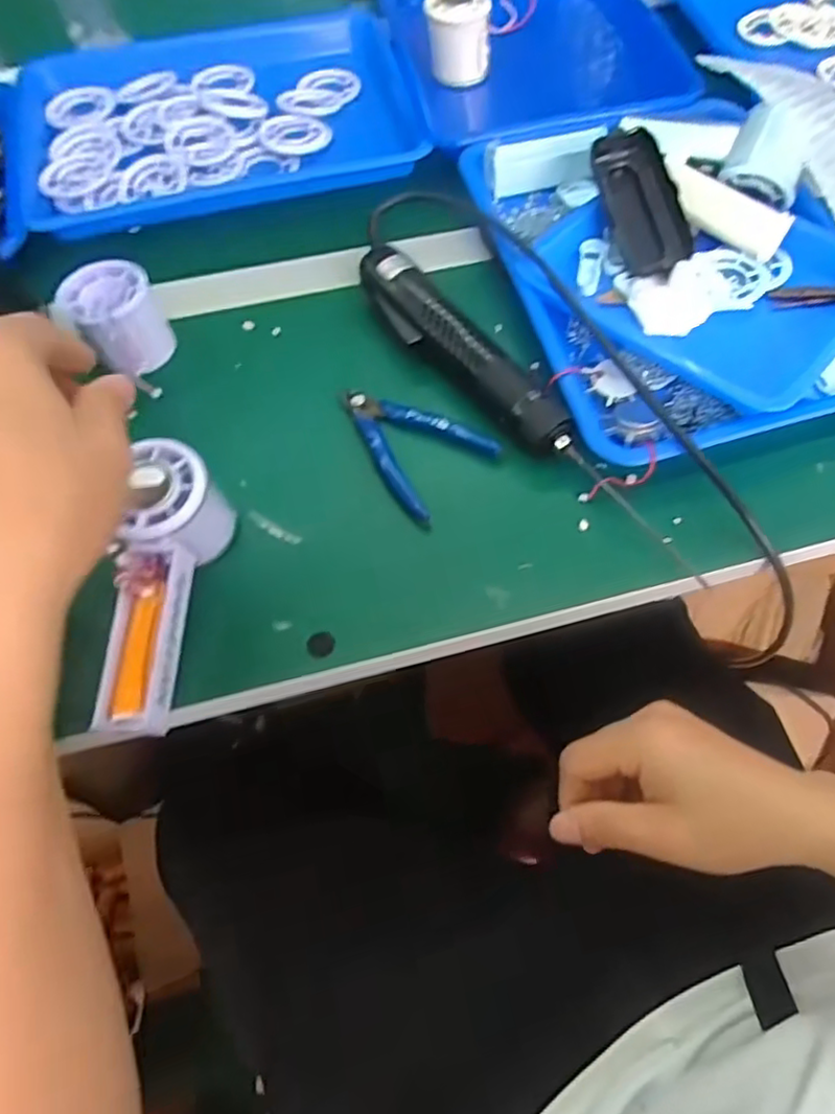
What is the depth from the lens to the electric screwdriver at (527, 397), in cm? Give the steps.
Edge pixels: (362, 259), (707, 586)
Actual size across the line of sight ≈ 30.9 cm
Size in the image = sqrt((707 - 362)^2 + (586 - 259)^2) = 475 px
Focal length ≈ 670 px
Distance = focal length * actual size / size in the image = 670 * 30.9 / 475 = 43.6 cm
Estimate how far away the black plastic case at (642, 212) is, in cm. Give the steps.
Edge pixels: (614, 129), (666, 277)
Actual size across the line of sight ≈ 11.7 cm
Size in the image = sqrt((666 - 614)^2 + (277 - 129)^2) = 157 px
Distance = focal length * actual size / size in the image = 670 * 11.7 / 157 = 49.9 cm
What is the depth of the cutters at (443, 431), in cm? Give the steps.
Edge pixels: (345, 397), (499, 457)
Actual size across the line of sight ≈ 10.8 cm
Size in the image = sqrt((499 - 345)^2 + (457 - 397)^2) = 165 px
Distance = focal length * actual size / size in the image = 670 * 10.8 / 165 = 43.9 cm
